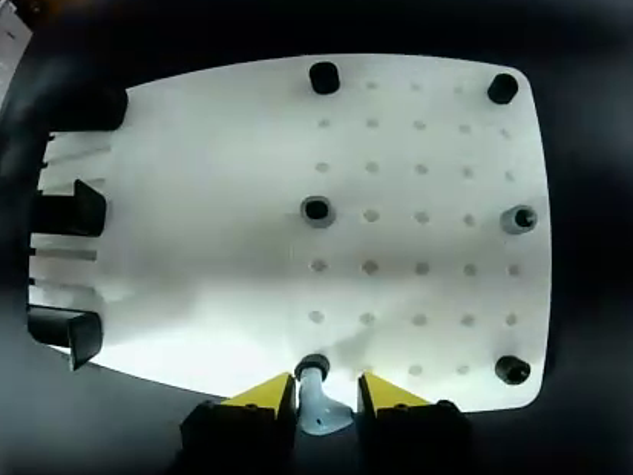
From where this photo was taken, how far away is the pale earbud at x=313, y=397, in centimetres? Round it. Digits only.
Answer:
9
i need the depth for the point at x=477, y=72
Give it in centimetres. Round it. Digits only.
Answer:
13
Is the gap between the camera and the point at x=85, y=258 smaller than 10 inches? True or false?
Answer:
True
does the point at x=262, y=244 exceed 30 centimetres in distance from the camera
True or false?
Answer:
False
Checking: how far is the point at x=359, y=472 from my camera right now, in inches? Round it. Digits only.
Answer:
5
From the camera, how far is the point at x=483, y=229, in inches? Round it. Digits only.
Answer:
5
